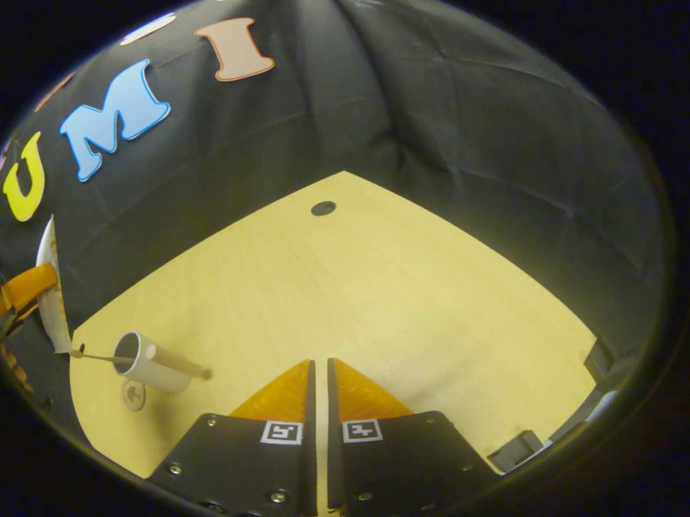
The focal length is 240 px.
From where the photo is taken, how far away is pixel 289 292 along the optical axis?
32.1 centimetres

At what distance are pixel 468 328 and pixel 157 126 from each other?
0.718 metres

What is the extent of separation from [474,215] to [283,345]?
47.9 centimetres

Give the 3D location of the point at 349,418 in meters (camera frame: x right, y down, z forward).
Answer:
(0.004, 0.077, 0.076)

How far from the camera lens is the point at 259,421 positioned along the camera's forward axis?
2.53 inches

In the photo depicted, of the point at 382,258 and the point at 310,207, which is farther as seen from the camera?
the point at 310,207

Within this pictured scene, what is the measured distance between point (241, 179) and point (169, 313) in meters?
0.403

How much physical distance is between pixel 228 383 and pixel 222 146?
55.5 centimetres

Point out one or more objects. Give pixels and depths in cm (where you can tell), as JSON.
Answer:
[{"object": "desktop", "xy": [363, 287], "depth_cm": 30.2}, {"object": "dark fixture", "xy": [517, 445]}, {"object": "thin toothbrush handle", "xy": [93, 355]}, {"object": "pale cup", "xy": [153, 365], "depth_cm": 17.5}, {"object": "small round coaster", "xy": [133, 395]}]

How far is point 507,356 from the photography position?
183 mm

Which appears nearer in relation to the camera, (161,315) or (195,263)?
(161,315)

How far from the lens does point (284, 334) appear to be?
272 millimetres

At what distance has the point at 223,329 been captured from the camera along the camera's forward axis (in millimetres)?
291

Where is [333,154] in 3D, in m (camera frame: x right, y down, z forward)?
(-0.025, -0.338, 0.597)

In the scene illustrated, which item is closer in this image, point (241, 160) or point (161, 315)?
point (161, 315)

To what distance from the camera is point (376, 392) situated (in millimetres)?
99

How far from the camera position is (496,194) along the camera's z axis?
377 millimetres

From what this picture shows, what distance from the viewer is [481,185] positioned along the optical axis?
39.8 cm
